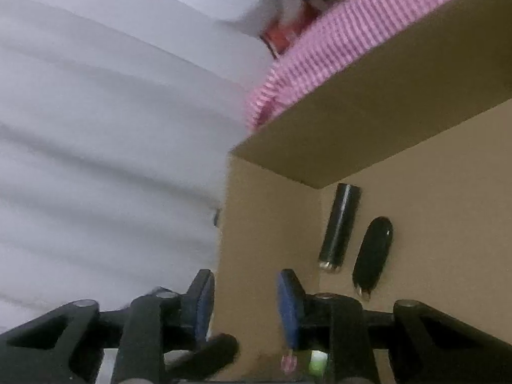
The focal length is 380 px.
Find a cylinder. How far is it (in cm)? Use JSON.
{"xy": [338, 233], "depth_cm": 33.6}
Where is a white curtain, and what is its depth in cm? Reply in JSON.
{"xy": [22, 97], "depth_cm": 105.9}
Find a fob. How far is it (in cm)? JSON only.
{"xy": [373, 251], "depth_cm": 29.7}
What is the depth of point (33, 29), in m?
1.106
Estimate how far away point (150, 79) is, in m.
1.298
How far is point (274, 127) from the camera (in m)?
0.311
